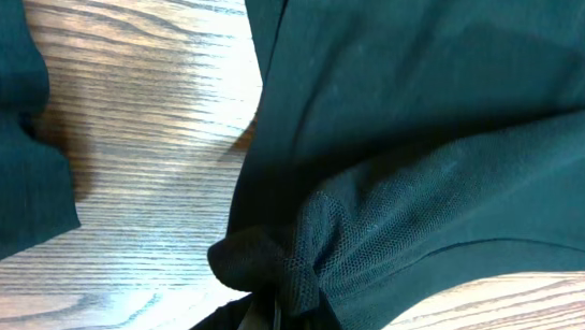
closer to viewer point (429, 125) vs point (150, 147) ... point (150, 147)
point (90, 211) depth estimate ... 7.4 in
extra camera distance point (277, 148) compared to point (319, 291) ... 4.6 in
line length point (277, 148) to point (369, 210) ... 2.5 in
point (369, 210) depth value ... 8.0 in
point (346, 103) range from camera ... 8.1 in
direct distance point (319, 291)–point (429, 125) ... 6.7 in
